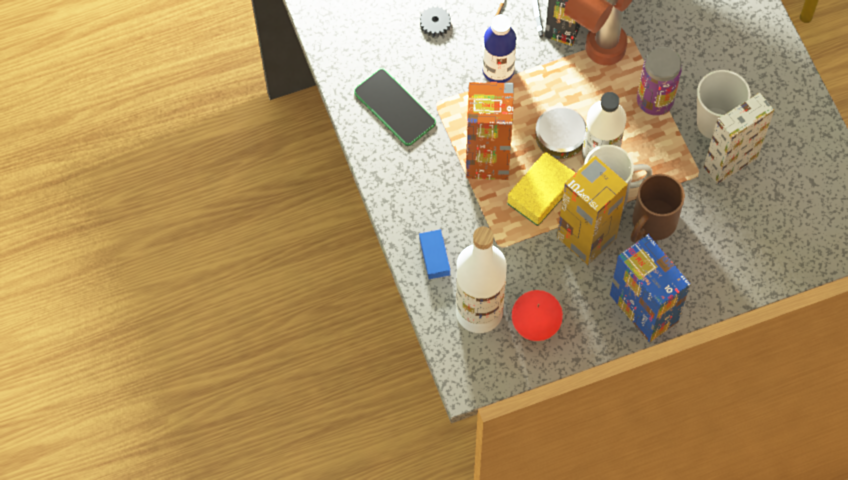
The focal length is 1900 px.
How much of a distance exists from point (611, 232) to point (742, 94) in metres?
0.326

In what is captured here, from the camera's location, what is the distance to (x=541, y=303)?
299.6 cm

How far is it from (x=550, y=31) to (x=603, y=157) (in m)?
0.279

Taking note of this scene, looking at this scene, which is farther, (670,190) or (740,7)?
(740,7)

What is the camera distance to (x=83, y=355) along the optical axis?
3.924 meters

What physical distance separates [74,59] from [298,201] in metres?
0.613

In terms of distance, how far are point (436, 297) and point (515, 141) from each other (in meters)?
0.310

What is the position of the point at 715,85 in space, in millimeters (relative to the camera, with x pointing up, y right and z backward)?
(256, 483, -3155)

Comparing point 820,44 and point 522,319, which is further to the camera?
point 820,44

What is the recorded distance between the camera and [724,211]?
10.299ft

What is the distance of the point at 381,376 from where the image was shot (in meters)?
3.901

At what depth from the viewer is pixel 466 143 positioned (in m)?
3.044

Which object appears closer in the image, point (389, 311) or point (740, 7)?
point (740, 7)

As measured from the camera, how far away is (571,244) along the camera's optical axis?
3089 mm

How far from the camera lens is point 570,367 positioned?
9.946ft

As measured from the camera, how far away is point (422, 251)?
3.103 m

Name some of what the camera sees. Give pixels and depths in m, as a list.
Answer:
- bottle (499,51): 3.134 m

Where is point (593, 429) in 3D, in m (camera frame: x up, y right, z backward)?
(-0.280, 0.250, -2.811)
